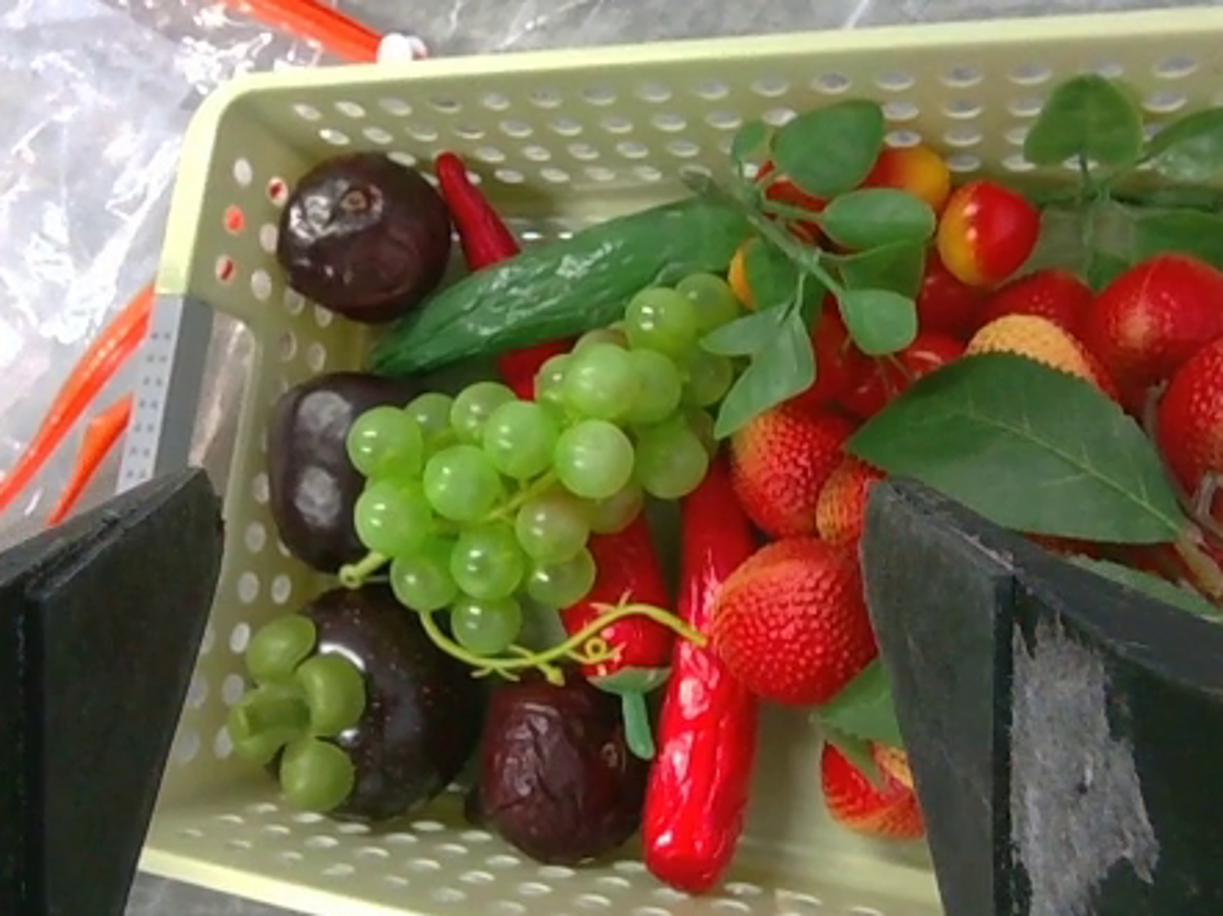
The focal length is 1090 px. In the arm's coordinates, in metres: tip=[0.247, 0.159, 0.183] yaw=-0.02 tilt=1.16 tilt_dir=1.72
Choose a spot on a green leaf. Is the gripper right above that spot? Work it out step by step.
Green leaf: at (1005, 433)
Spot straight below the gripper: (738, 546)
Error right in the image: about 0.060 m
Error up in the image: about 0.018 m
Image right, in the arm's axes = (cos(yaw), sin(yaw)) = (cos(-0.02), sin(-0.02)) = (1.000, -0.020)
Image up, in the arm's axes = (-sin(yaw), cos(yaw)) = (0.020, 1.000)
Move = error right * image right + error up * image up = 0.060 * (1.000, -0.020) + 0.018 * (0.020, 1.000) = (0.060, 0.017) m
New position = tip + move = (0.247, 0.159) + (0.060, 0.017) = (0.307, 0.176) m
Length of the move = sqrt(0.060^2 + 0.017^2) = 0.062 m
Lined up (within 0.02 m)? 0.062 >= 0.02, so no
